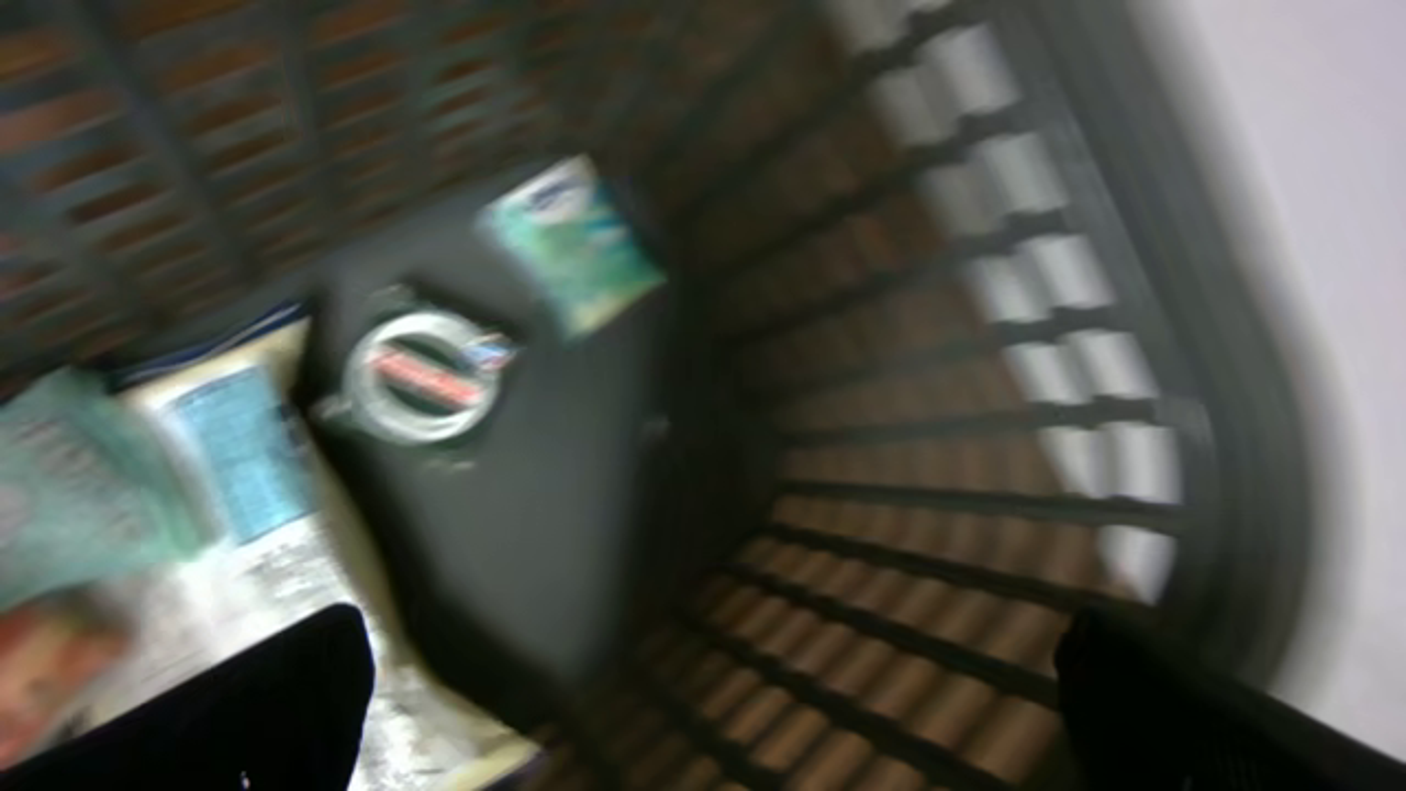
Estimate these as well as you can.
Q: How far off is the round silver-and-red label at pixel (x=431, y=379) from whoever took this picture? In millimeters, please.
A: 342 millimeters
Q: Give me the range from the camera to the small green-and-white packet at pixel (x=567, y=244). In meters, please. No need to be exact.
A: 0.37 meters
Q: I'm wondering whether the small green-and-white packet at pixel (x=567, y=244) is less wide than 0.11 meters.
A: yes
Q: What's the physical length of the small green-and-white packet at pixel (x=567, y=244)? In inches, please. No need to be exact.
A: 3 inches
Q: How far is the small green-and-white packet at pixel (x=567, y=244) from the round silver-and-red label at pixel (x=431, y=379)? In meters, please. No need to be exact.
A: 0.10 meters
